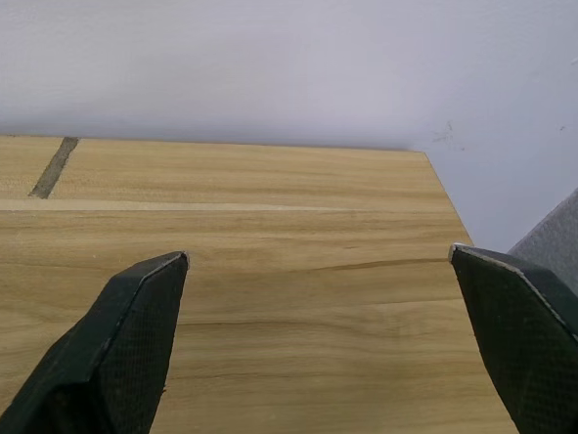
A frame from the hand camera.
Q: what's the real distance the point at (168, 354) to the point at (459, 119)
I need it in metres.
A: About 0.291 m.
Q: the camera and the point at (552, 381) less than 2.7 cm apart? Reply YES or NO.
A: NO.
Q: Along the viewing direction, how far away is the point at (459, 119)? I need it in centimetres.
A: Looks like 30.2 cm.
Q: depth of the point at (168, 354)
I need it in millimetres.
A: Estimated at 85 mm.
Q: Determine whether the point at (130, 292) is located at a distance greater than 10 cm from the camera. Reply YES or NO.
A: NO.
